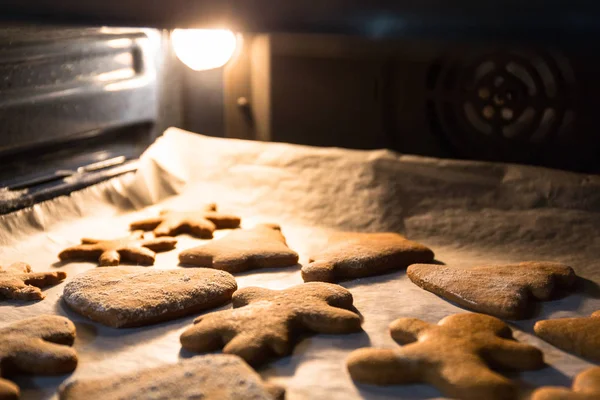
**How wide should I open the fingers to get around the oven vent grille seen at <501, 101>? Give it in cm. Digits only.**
12.4

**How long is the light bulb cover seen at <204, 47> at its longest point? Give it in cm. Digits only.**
5.8

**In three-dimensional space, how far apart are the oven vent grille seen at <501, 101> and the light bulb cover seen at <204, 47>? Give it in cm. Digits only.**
27.4

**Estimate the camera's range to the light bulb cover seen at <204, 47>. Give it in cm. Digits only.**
111.7

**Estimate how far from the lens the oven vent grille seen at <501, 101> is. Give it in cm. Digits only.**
105.4

